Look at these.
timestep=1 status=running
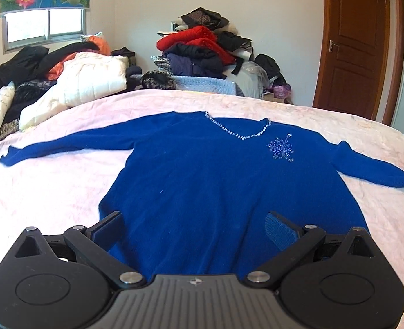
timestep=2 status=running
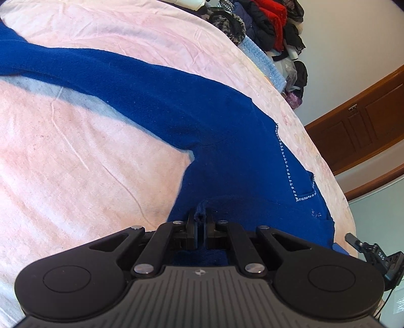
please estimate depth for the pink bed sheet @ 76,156 Approximately 125 mm
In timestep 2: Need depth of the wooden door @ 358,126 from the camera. Approximately 1694 mm
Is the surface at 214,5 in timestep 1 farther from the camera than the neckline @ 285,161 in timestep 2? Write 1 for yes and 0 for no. 1
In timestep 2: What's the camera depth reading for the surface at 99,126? Approximately 147 mm
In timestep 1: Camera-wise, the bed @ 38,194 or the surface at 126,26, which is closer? The bed @ 38,194
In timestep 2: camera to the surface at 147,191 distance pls Approximately 155 mm
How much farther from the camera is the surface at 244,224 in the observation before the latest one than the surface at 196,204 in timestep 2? 88 mm
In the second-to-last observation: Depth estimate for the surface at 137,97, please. Approximately 703 mm
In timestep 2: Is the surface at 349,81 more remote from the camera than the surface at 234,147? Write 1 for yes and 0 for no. 1
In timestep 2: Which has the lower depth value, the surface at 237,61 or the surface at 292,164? The surface at 292,164
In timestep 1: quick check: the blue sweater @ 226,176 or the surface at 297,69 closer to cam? The blue sweater @ 226,176
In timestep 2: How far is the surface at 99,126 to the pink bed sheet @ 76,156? Approximately 37 mm
